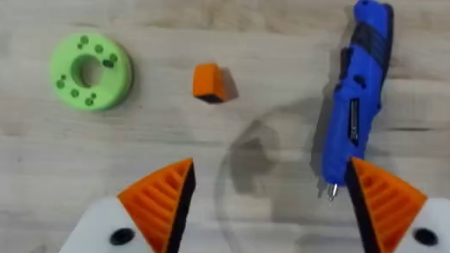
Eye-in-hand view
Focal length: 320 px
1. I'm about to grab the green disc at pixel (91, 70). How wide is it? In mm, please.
Around 92 mm across.
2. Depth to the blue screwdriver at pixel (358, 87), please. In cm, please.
It's 34.0 cm away.
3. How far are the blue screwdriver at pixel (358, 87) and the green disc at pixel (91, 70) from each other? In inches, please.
Close to 12.2 in.
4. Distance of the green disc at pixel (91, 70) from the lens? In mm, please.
Close to 380 mm.
